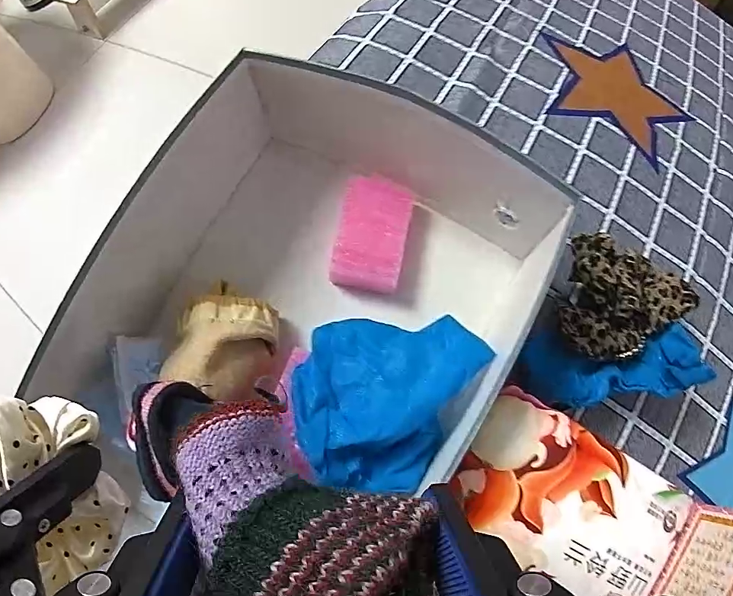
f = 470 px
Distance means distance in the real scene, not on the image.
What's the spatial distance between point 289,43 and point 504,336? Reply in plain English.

The Euclidean distance from point 289,43 to point 504,336 measures 111 cm.

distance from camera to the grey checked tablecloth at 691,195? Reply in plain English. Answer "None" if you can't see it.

Looking through the camera, the grey checked tablecloth at 691,195 is about 32 cm away.

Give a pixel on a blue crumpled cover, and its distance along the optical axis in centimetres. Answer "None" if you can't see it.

614,366, 27 cm

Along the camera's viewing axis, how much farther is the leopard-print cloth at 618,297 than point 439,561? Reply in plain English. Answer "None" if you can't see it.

The additional distance from the camera to the leopard-print cloth at 618,297, beyond point 439,561, is 17 cm.

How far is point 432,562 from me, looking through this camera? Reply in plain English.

Seen from the camera, point 432,562 lies at a depth of 9 cm.

